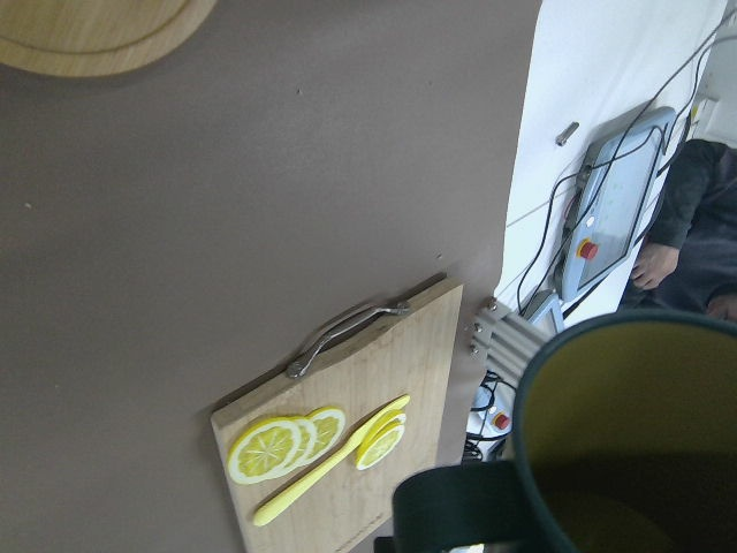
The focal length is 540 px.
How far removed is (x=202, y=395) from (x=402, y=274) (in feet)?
0.59

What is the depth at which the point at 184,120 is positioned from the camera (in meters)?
0.25

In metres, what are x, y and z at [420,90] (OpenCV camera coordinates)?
(0.034, -0.123, 0.347)

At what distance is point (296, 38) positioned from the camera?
0.888 feet

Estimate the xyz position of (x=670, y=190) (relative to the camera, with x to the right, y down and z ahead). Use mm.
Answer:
(653, -193, 1157)

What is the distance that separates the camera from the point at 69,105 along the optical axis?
0.22 m

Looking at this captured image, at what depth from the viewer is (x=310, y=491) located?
479 millimetres

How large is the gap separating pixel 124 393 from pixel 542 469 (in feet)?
0.79

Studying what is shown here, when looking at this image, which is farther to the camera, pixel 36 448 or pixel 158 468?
pixel 158 468

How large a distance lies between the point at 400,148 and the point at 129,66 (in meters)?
0.19

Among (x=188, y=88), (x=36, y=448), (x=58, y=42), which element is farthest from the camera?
(x=36, y=448)

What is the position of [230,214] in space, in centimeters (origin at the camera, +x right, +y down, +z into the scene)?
(-7.6, -3.6, 29.7)

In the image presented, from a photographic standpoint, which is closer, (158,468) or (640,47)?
(158,468)

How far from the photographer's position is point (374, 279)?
0.41 metres

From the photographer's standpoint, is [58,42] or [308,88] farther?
[308,88]

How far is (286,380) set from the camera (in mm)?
387

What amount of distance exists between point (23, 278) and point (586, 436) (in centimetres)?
23.9

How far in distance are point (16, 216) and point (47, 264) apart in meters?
0.03

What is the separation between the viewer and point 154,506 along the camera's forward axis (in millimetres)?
376

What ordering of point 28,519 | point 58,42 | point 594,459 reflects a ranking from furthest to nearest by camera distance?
1. point 28,519
2. point 58,42
3. point 594,459

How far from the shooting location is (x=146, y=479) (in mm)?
357

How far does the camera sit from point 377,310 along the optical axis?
421 mm

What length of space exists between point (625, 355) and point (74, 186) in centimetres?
22.6
